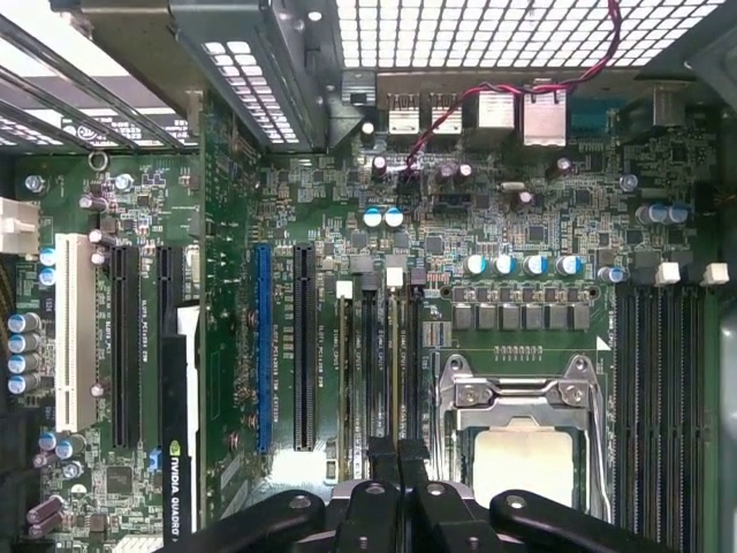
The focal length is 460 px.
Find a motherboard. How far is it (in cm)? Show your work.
Pixel: (495, 302)
Opposite edges: (28, 325), (713, 325)
Span in the image = 713 - 28 = 685 px
Physical span ≈ 30.9 cm
Distance = focal length × physical span / span in the image = 460 × 30.9 / 685 = 20.8 cm
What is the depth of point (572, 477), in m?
0.198
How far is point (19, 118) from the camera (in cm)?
16.6
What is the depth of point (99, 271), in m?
0.207
